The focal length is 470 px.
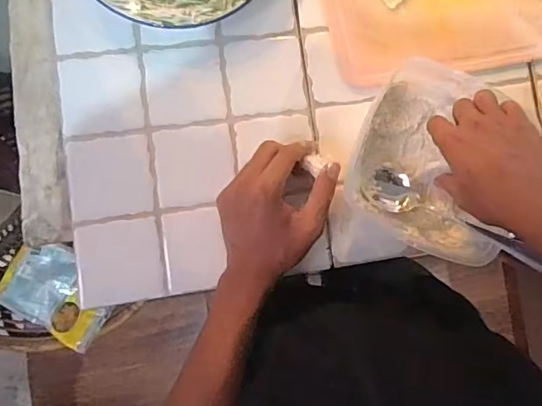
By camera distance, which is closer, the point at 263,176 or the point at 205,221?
the point at 263,176

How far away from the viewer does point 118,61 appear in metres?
0.474

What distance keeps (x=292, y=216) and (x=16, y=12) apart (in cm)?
35.1

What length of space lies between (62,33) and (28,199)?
0.170 meters

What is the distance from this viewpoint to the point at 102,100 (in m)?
0.474

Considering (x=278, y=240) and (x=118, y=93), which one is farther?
(x=118, y=93)

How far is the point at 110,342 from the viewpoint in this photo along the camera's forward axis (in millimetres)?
1430

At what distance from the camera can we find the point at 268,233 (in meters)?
0.424

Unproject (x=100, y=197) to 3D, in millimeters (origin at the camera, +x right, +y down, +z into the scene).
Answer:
(-163, -8, 473)

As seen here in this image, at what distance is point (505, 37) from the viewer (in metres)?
0.472

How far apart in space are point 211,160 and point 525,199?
0.292 meters

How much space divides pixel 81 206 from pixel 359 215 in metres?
0.273

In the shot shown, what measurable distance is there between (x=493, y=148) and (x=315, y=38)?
218 mm

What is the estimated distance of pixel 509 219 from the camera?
34.8 cm

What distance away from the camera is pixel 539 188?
337 millimetres

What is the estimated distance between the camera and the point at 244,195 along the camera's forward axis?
1.415 ft

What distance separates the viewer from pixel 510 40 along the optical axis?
1.551 ft

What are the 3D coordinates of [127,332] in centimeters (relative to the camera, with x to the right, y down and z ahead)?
(-40.5, 36.5, 145.0)

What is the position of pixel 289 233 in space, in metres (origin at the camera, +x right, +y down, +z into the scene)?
(0.018, 0.025, 0.426)

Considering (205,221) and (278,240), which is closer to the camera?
(278,240)

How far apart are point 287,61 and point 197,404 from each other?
12.77 inches
